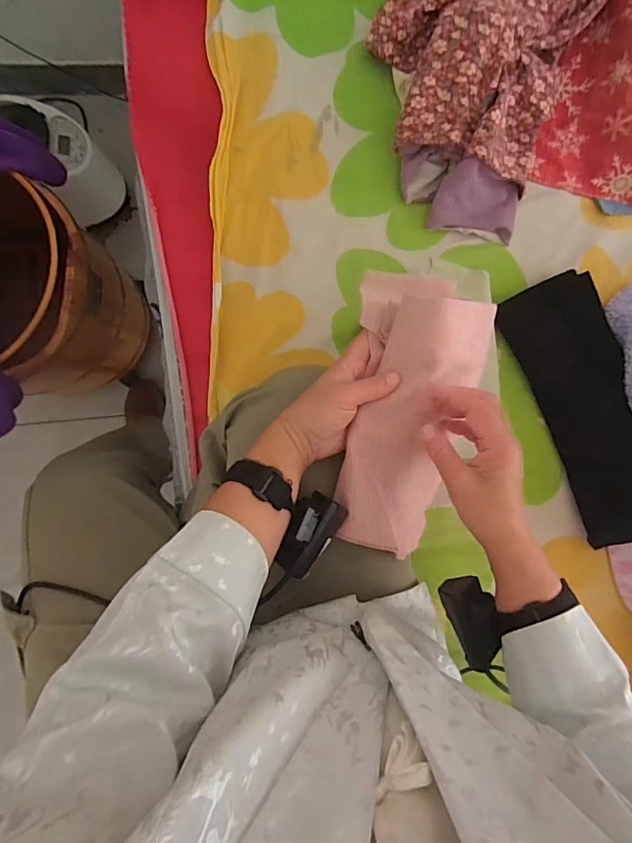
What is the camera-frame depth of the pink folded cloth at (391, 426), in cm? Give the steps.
Opposite edges: (434, 276), (396, 558)
True size across the view ≈ 26.3 cm
Apparent size = √((434 − 396)² + (558 − 276)²) = 285 px
Focal length ≈ 470 px
Depth = focal length × true size / apparent size = 470 × 26.3 / 285 = 43.4 cm
